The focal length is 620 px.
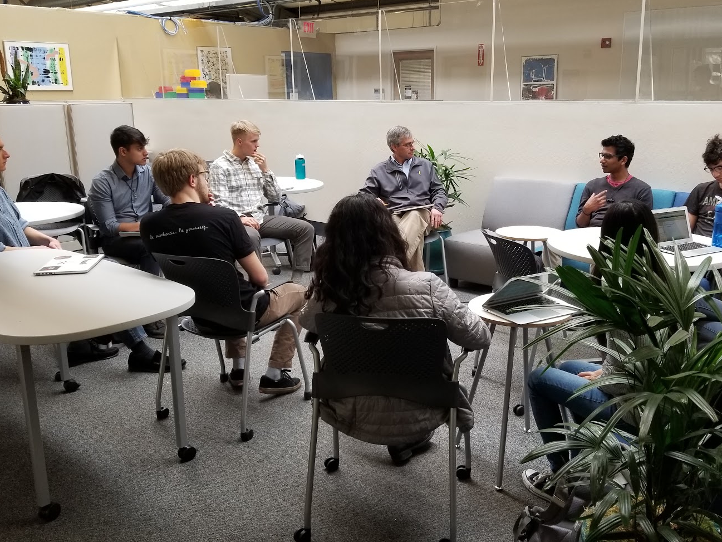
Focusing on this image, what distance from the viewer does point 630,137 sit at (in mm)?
4275

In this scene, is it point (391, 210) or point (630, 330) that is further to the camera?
point (391, 210)

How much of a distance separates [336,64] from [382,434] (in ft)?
16.4

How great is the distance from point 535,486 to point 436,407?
611mm

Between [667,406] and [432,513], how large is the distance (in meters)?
1.22

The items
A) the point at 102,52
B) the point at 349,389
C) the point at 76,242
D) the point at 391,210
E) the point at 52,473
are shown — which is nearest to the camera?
the point at 349,389

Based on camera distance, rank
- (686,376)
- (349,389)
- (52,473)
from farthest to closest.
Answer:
(52,473) > (349,389) > (686,376)

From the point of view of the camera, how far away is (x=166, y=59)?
785cm

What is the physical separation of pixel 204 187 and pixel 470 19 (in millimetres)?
3506

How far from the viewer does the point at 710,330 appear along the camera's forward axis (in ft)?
9.68

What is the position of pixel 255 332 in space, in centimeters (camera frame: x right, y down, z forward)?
(-48, 28, 284)

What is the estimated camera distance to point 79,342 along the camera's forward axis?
3.73 meters

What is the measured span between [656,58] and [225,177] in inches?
124

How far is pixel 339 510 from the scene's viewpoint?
7.40 feet

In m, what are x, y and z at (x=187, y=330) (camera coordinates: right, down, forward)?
(-0.82, 0.28, 3.02)

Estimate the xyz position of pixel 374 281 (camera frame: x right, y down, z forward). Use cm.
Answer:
(5, 3, 199)

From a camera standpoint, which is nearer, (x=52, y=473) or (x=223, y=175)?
(x=52, y=473)

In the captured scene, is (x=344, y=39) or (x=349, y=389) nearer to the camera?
(x=349, y=389)

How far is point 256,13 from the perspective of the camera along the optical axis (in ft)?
36.0

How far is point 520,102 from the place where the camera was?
15.7ft

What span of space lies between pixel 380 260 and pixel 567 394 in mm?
735

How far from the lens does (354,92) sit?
6048 mm

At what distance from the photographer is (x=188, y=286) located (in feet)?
8.92
